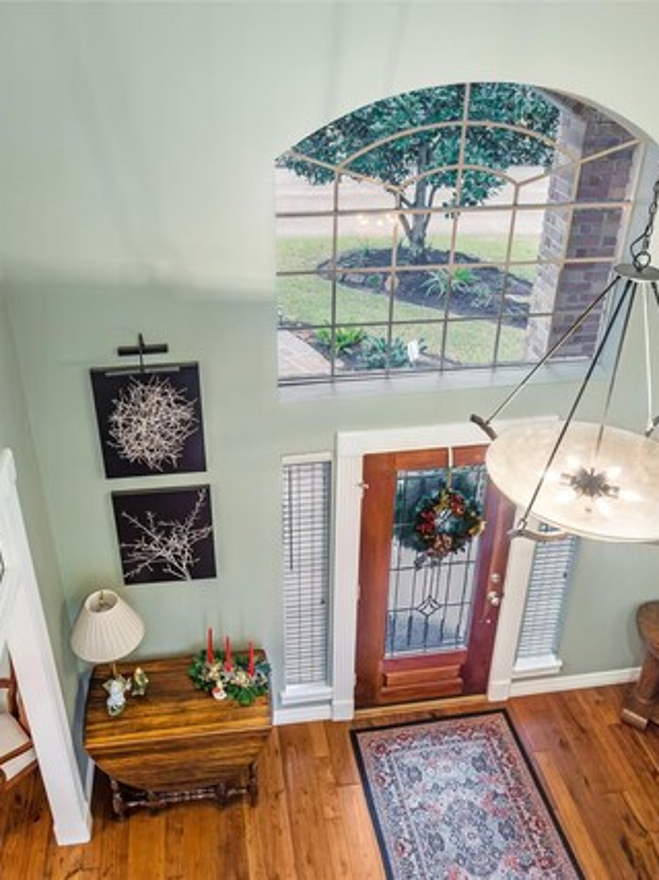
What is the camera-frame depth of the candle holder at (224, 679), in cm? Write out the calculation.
Edge pixels: (188, 675), (270, 675)
Real size across the line of sight ≈ 36.2 cm
Apparent size = 270 - 188 = 82 px
Focal length ≈ 920 px
Depth = focal length × real size / apparent size = 920 × 36.2 / 82 = 406.1 cm
